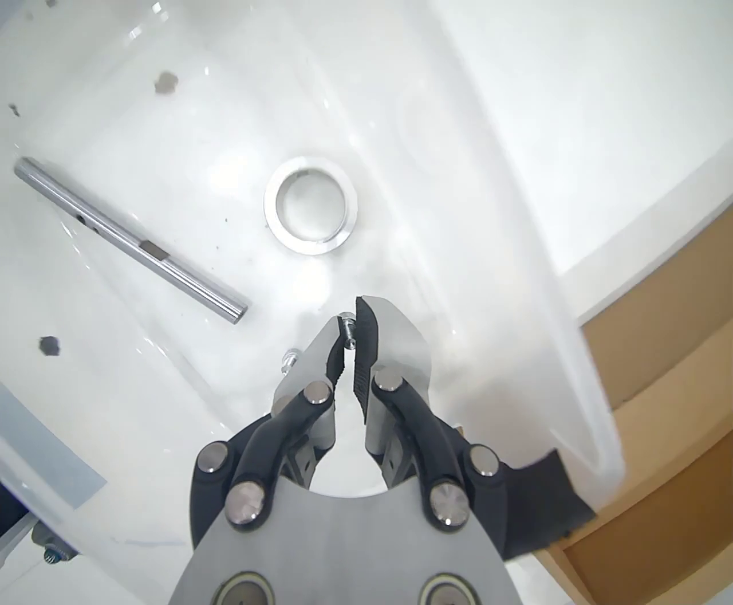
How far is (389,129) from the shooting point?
0.157 metres

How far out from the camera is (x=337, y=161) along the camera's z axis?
0.530 ft

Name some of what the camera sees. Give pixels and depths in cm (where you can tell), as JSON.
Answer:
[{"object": "metal ring", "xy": [310, 212]}, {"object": "thin steel rod", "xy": [129, 241], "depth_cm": 15.9}, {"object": "clear plastic tray", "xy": [512, 191]}, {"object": "small silver screw", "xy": [347, 332], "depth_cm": 12.2}]

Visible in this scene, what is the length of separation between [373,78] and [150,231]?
15.9cm

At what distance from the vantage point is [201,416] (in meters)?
0.197

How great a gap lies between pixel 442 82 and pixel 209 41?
13.3 cm

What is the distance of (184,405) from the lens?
194 mm

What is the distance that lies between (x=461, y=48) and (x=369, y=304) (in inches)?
6.40

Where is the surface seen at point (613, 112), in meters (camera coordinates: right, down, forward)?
(0.164, -0.123, 0.159)

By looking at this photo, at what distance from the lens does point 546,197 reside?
170 millimetres

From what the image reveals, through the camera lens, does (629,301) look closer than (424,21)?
No

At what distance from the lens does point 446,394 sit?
20.0 centimetres

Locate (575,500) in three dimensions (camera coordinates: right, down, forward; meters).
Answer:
(0.084, 0.075, 0.100)

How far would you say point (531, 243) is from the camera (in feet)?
0.578

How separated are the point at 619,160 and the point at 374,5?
0.179 metres

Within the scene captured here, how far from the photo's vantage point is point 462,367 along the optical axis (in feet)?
0.642

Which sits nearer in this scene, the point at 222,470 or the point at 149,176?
the point at 222,470

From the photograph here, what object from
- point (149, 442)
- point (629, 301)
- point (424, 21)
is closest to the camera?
point (424, 21)
